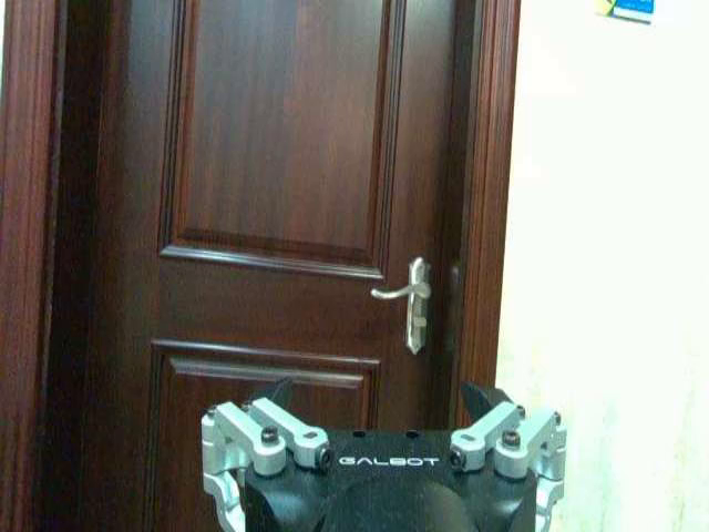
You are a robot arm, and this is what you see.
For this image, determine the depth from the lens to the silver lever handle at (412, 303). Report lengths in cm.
~70.9cm
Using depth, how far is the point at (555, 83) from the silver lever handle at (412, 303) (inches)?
~16.0in
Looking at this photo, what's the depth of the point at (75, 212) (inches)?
~23.9in
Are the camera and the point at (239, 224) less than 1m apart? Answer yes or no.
yes
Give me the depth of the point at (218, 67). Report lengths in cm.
~68.3cm
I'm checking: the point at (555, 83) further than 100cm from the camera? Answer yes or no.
no
